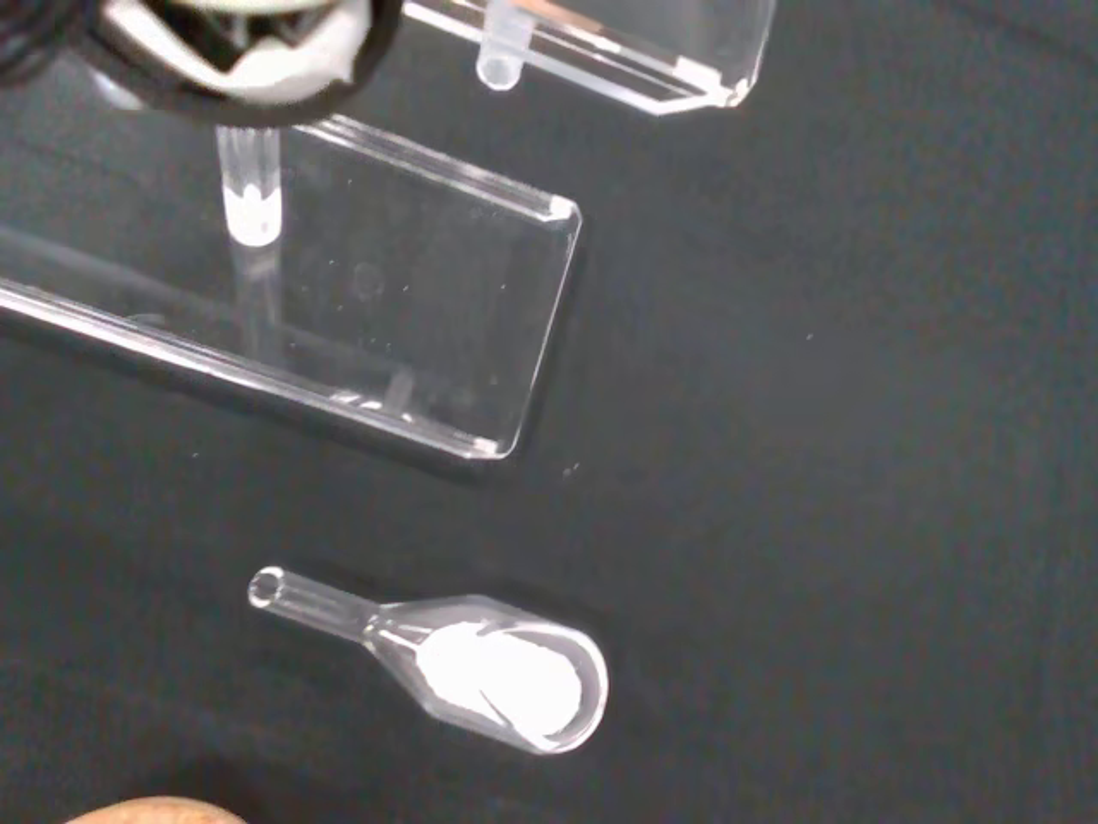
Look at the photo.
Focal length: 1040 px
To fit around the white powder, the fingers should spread 2.4 cm.
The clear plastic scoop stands 1.6 cm high.
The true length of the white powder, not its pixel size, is 5.0 cm.
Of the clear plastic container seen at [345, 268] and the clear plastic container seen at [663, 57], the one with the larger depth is the clear plastic container seen at [345, 268].
